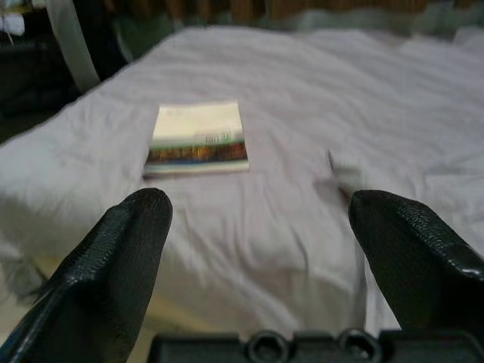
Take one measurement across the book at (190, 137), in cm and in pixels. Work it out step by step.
Physical size: about 19.8 cm
Edge pixels: (152, 140), (243, 135)
Size in pixels = sqrt((243 - 152)^2 + (140 - 135)^2) = 91 px
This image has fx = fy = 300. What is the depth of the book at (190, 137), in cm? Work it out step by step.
Depth = focal length * physical size / size in pixels = 300 * 19.8 / 91 = 65.3 cm
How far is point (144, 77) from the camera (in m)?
0.96
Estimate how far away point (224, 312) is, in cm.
51.8
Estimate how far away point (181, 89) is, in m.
0.86
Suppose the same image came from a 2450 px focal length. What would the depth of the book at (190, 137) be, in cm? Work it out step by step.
Depth = focal length * physical size / size in pixels = 2450 * 19.8 / 91 = 533.1 cm
